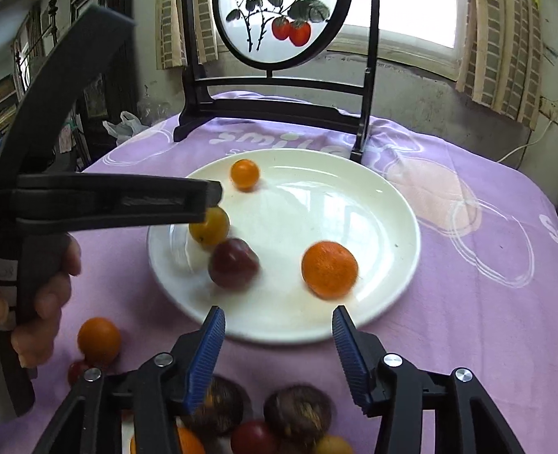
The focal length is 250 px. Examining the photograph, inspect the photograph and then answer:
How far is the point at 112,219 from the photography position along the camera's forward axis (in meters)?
0.08

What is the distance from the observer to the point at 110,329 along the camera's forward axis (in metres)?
0.15

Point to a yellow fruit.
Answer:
[210, 227]

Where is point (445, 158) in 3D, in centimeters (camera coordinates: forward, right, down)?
(36.1, 28.8, -12.6)

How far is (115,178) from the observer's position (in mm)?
77

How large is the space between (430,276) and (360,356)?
6.84 inches

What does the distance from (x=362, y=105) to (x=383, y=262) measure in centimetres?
26.0

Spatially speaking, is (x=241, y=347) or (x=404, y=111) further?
(x=404, y=111)

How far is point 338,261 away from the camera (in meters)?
0.17

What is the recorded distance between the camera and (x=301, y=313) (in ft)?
0.59

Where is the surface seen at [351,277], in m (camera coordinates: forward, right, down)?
(0.173, 0.052, 0.035)

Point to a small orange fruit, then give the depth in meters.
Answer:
(244, 173), 0.279 meters

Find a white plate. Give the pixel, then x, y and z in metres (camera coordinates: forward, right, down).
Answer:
(380, 197), at (0.261, 0.111, -0.034)

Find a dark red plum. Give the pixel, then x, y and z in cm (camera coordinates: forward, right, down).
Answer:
(234,262), at (18.0, -3.2, 2.6)

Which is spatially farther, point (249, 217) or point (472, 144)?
point (472, 144)

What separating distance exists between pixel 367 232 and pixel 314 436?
0.19 meters

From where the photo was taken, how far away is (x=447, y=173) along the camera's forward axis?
0.33 meters

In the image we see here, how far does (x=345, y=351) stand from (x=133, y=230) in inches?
10.35

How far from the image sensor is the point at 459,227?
0.25 m

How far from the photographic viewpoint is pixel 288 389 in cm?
12.5

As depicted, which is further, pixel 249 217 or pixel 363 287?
pixel 249 217

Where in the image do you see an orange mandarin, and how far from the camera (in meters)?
[330, 270], 0.172 meters
